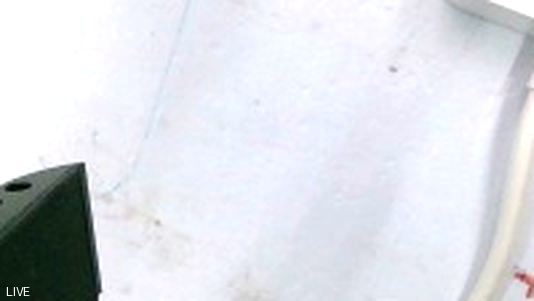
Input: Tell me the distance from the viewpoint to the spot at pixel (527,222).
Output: Approximately 0.204 m
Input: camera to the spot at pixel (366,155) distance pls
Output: Approximately 0.209 m
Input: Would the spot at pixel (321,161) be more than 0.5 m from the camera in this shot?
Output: No
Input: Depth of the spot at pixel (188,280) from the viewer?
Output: Approximately 0.225 m
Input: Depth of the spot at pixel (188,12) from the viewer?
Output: Approximately 0.211 m
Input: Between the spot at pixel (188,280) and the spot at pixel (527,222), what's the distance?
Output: Approximately 0.129 m
